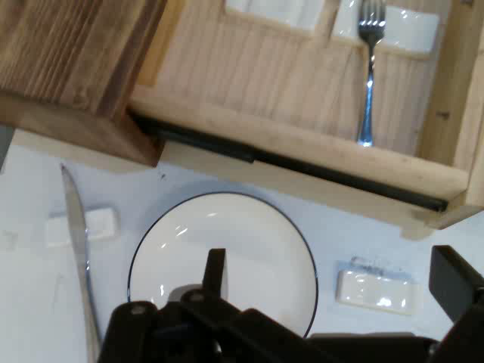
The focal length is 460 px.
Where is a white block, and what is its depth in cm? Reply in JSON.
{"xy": [376, 287], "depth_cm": 44.0}
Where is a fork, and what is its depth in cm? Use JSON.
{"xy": [369, 91], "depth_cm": 47.4}
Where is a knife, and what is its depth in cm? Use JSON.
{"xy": [79, 257], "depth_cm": 48.4}
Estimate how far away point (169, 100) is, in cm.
40.1
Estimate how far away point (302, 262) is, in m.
0.445
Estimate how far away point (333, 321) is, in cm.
44.3
